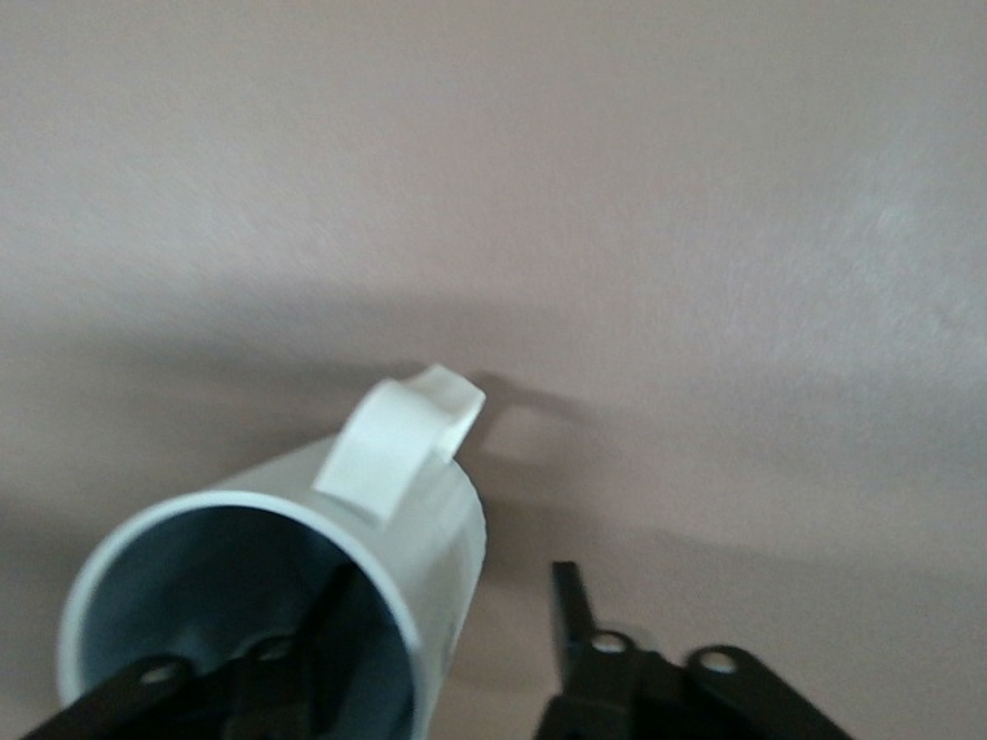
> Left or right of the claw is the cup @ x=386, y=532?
Left
